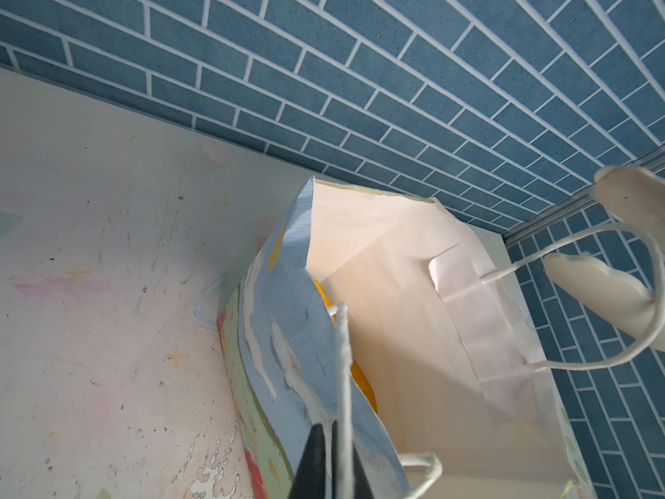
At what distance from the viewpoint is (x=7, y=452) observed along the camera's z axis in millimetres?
222

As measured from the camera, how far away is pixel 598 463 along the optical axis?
0.628m

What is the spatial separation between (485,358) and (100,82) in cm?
58.0

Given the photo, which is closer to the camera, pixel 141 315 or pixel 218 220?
pixel 141 315

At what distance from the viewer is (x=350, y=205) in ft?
0.600

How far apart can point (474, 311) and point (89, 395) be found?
1.191 feet

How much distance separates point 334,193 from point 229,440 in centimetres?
29.3

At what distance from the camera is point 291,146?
1.782 ft

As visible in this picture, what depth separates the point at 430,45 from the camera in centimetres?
42.2

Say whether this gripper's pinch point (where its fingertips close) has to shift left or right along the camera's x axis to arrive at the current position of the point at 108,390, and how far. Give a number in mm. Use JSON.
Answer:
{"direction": "left", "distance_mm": 226}

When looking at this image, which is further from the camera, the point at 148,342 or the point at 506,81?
the point at 506,81

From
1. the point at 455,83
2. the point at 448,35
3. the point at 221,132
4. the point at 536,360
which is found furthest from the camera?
the point at 221,132

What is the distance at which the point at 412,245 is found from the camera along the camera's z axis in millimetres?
226

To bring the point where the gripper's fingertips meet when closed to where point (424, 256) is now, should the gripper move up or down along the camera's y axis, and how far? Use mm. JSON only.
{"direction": "up", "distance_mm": 52}

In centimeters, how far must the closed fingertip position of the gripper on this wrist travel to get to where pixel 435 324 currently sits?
16.4

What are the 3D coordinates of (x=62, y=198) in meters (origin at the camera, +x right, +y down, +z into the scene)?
(-0.320, -0.056, 0.331)

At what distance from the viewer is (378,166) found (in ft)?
1.992

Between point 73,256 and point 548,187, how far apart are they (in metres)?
0.943

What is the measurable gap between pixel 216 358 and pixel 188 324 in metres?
0.052

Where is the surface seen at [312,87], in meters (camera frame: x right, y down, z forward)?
(-0.032, -0.234, 0.456)

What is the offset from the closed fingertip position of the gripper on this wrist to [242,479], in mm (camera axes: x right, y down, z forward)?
(-97, 180, 202)

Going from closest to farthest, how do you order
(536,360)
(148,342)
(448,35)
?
(536,360) → (148,342) → (448,35)

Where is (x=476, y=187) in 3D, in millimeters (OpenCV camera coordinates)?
(351, -136, 699)

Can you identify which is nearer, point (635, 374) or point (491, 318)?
point (491, 318)

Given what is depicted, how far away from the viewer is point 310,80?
44.6cm

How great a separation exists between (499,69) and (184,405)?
0.616 meters

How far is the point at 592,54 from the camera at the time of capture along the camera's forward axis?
0.453m
